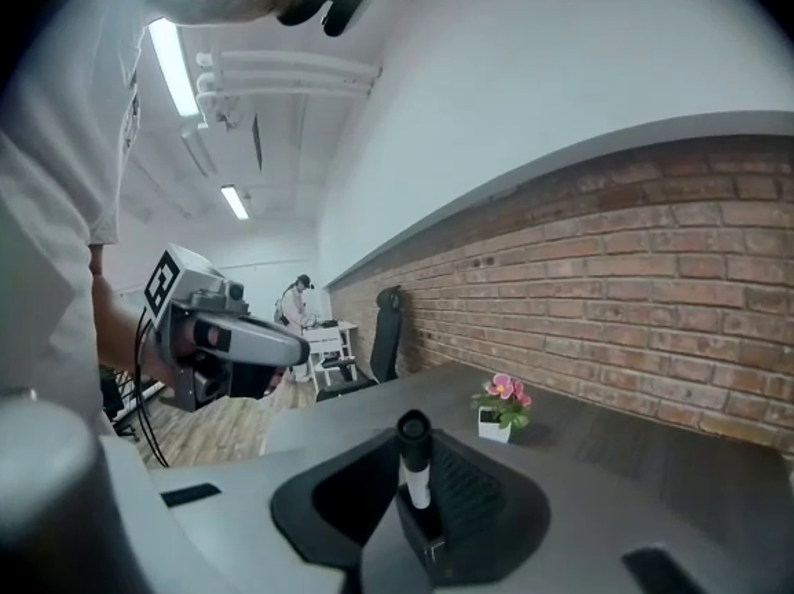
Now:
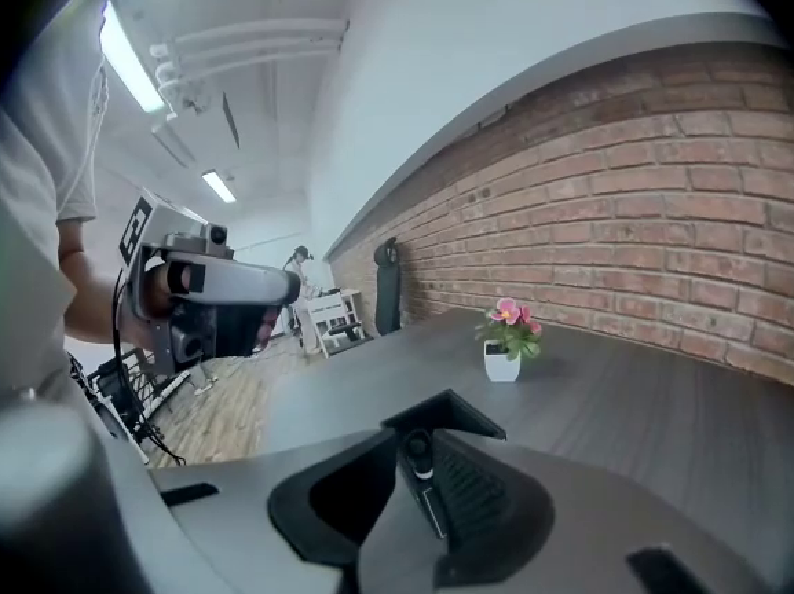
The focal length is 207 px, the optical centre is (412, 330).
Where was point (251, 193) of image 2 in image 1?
[264, 213]
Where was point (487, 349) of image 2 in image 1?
[482, 416]
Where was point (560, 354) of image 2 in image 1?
[546, 420]
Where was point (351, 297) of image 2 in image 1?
[348, 331]
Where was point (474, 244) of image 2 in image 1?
[474, 305]
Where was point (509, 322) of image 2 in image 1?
[503, 397]
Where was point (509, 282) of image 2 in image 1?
[504, 345]
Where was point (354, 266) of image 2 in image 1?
[354, 301]
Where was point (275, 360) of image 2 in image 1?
hidden
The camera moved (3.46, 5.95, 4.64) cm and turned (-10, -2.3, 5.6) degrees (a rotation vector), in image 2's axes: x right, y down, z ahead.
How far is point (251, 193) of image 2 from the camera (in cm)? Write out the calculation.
Match in image 1: (264, 213)
Lens distortion: too large to triangulate
Estimated depth: about 306.8 cm
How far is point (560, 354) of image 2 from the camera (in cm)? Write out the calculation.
Match in image 1: (546, 420)
Lens distortion: too large to triangulate
Estimated depth: about 42.1 cm
